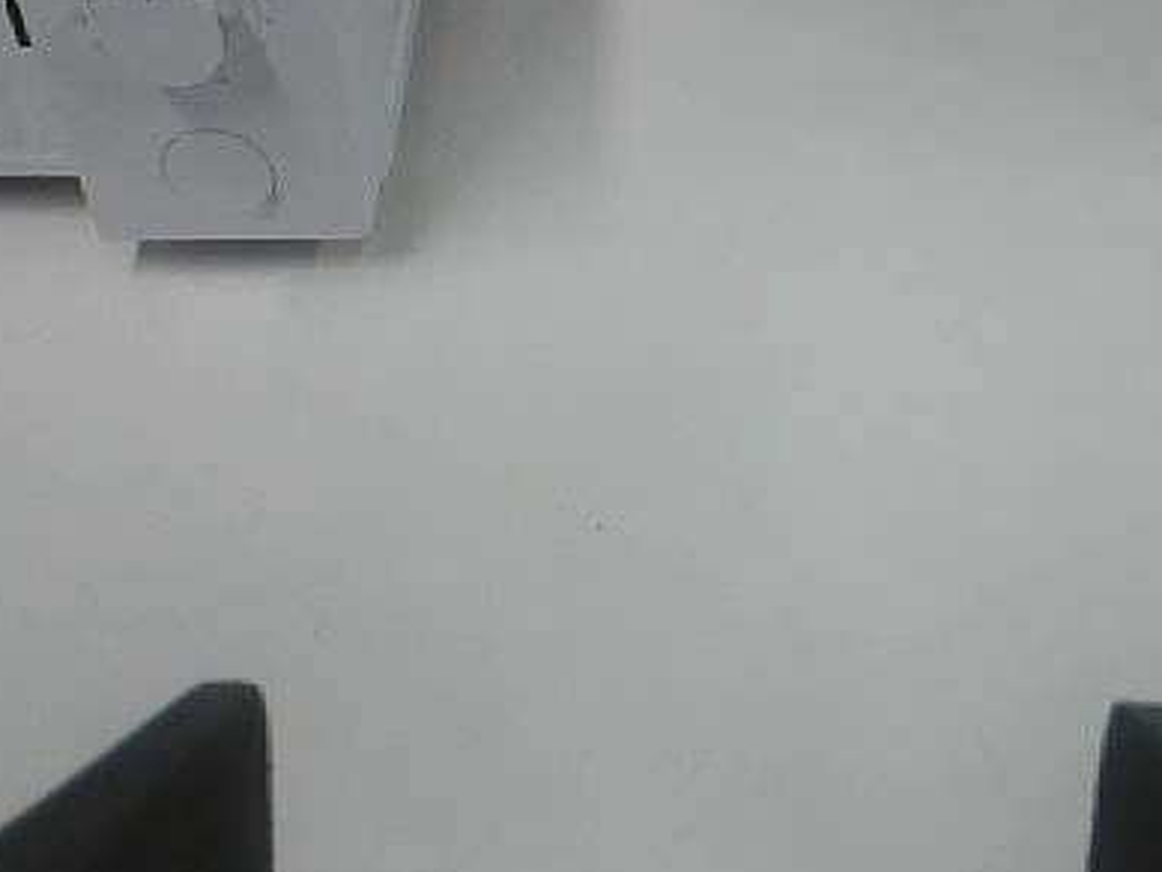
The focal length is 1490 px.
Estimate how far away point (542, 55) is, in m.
0.61
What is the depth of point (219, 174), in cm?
48.7
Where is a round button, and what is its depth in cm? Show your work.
Position in the image: (222, 171)
Edges: (165, 173), (273, 173)
Size in the image = 273 - 165 = 108 px
Real size ≈ 3.4 cm
Distance from the camera = focal length * real size / size in the image = 1490 * 3.4 / 108 = 46.9 cm
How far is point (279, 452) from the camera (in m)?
0.46
